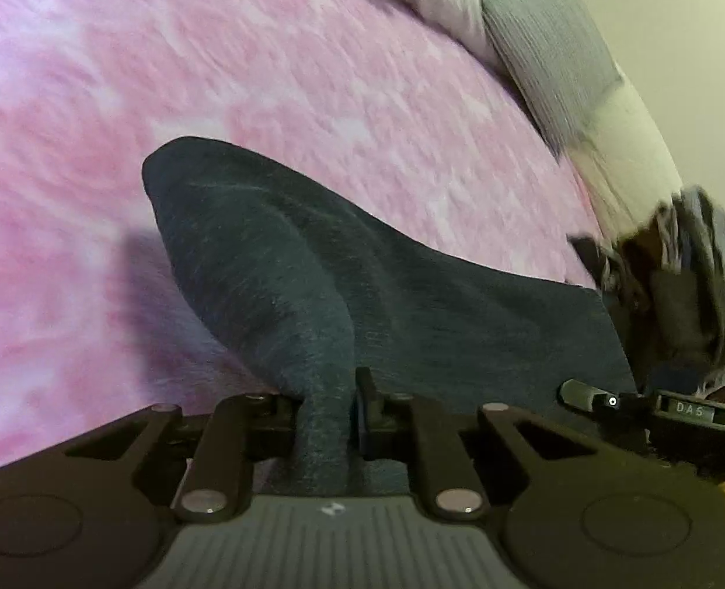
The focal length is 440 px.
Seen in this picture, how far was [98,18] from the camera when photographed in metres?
0.245

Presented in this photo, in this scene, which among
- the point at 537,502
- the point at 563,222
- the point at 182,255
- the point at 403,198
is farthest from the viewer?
the point at 563,222

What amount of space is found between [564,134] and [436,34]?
1.372 ft

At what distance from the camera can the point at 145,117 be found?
25.0cm

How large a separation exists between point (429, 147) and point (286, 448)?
0.477m

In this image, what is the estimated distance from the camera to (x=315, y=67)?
0.416 m

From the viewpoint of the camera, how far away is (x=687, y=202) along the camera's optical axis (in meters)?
0.694

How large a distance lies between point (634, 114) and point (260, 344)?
1249 mm

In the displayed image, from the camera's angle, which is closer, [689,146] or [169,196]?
[169,196]

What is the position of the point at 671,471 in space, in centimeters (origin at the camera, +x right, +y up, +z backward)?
(5.7, -3.3, -5.9)

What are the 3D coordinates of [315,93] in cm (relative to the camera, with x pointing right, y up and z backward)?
(-4.5, 19.9, -39.6)

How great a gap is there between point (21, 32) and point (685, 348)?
0.852 metres

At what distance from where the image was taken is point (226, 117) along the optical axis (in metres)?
0.303

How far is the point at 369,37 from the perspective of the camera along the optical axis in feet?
1.753

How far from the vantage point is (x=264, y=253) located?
0.145m

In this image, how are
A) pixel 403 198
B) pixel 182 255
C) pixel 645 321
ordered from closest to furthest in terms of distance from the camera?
pixel 182 255, pixel 403 198, pixel 645 321

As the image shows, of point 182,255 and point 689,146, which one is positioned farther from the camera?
point 689,146

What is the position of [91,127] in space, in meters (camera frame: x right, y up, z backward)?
(-0.169, 0.103, -0.219)

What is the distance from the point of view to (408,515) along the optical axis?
2.35 inches

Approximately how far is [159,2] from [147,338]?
1.018ft

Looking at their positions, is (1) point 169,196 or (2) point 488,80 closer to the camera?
(1) point 169,196

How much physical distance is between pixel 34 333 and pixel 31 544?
6.54 inches

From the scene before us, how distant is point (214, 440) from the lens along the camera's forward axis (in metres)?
0.078
